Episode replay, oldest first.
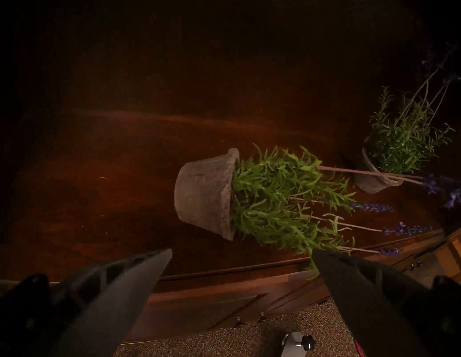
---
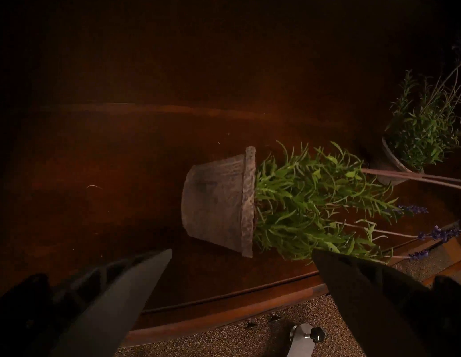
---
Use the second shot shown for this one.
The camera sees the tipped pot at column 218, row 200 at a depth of 163 millimetres.
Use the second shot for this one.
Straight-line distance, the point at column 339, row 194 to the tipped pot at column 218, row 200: 97 millimetres.
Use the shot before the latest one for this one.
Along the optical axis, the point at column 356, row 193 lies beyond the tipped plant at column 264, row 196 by 178 millimetres.
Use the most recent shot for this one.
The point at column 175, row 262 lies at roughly 194 millimetres from the camera.
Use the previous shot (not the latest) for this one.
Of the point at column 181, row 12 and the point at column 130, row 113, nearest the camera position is the point at column 181, row 12.
